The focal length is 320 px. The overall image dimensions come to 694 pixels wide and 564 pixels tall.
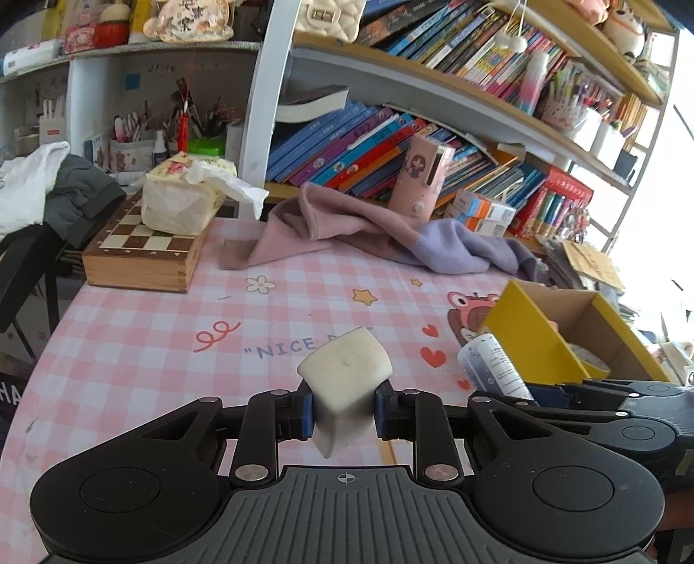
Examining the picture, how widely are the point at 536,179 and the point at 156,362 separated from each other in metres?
0.85

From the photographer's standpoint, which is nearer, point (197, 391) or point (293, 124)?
point (197, 391)

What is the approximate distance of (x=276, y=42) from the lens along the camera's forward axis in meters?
0.36

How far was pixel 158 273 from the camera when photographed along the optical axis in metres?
0.34

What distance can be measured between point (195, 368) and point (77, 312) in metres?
0.18

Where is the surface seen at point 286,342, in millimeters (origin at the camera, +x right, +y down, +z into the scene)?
(-68, 46, 347)

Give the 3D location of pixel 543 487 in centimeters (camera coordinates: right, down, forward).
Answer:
(3.9, 3.8, 4.9)

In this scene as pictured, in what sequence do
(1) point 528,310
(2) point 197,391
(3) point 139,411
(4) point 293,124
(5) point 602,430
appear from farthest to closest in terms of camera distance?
1. (4) point 293,124
2. (1) point 528,310
3. (2) point 197,391
4. (3) point 139,411
5. (5) point 602,430

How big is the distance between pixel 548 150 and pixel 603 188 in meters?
0.22

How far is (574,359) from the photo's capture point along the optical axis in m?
0.25

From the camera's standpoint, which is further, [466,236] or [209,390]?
[466,236]

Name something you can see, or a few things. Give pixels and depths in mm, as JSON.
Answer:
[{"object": "pale squashy cube", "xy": [345, 382], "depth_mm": 120}, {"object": "pink checked worktop", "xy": [143, 347], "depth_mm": 284}]

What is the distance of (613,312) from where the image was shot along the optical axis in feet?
1.27

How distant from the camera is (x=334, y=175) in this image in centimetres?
59.9

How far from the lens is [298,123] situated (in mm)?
544

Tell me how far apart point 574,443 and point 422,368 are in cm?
31.1

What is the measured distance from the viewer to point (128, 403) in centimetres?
23.3

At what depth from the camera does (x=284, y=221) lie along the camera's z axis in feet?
1.59
